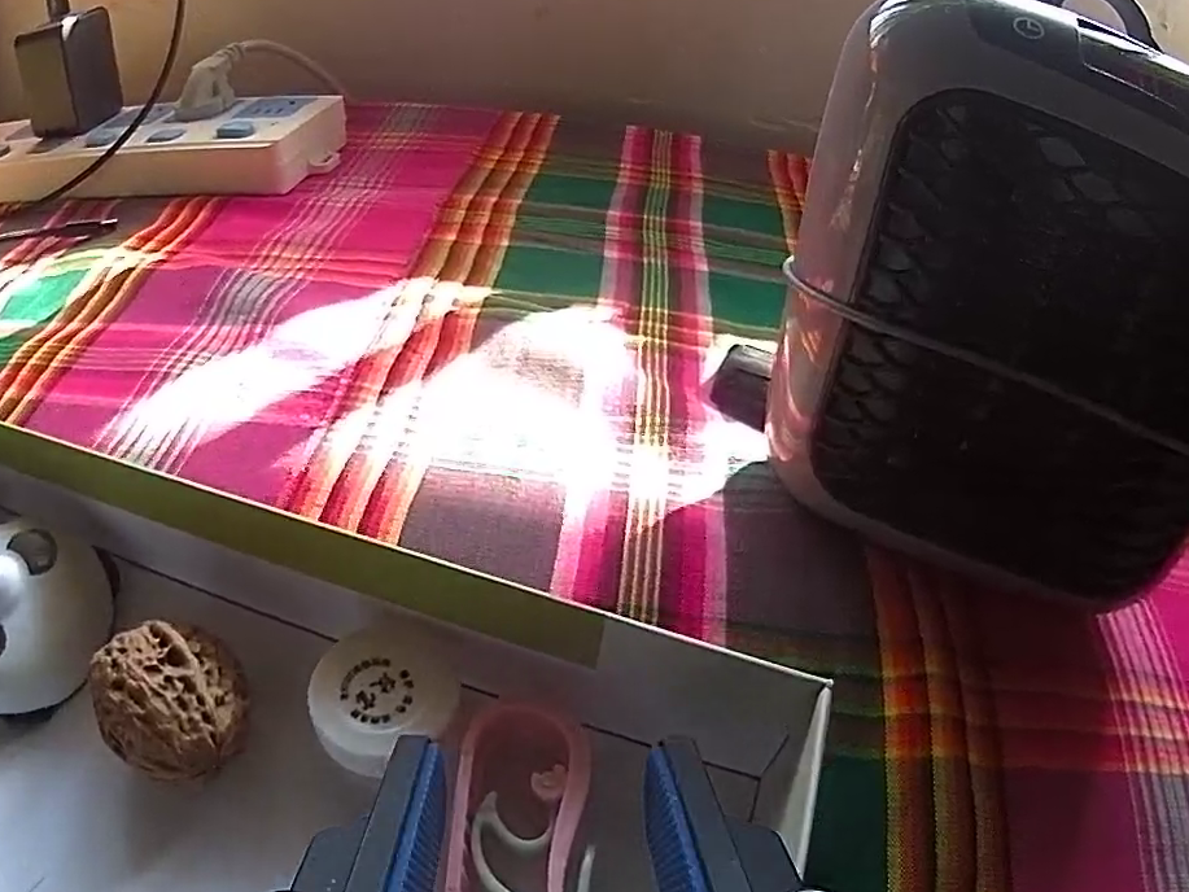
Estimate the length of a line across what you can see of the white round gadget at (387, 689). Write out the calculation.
True size: about 2.5 cm
Edge pixels: (318, 734), (440, 656)
Apparent size = sqrt((440 - 318)^2 + (734 - 656)^2) = 145 px
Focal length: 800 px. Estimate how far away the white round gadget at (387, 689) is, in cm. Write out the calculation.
Distance from the camera = focal length * true size / apparent size = 800 * 2.5 / 145 = 13.8 cm
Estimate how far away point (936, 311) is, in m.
0.135
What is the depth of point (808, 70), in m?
0.367
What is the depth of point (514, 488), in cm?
19.5
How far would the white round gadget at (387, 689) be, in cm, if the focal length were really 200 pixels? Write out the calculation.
Distance from the camera = focal length * true size / apparent size = 200 * 2.5 / 145 = 3.4 cm
